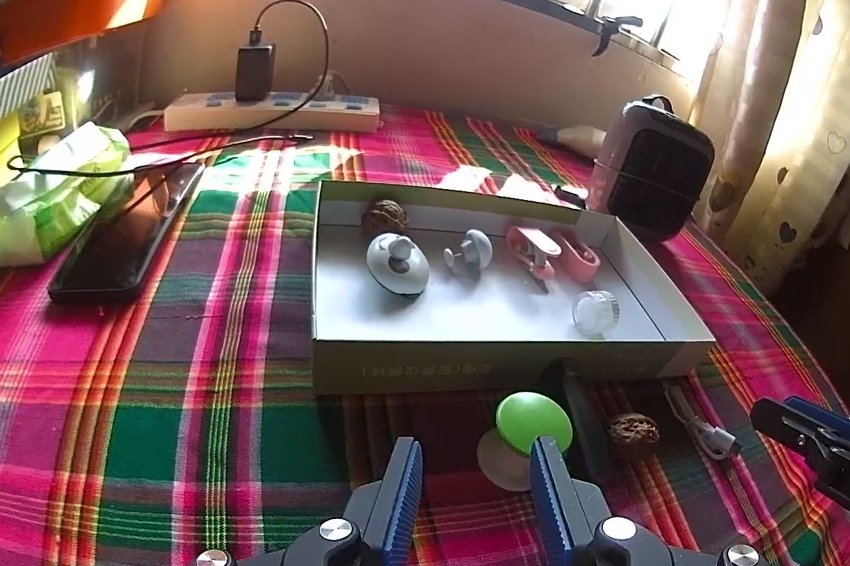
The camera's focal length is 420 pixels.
Of the dark phone and the power strip, which lies nearer to the camera?
The dark phone is nearer.
What does the white round gadget near (397, 261) measure across?
Around 0.042 m across.
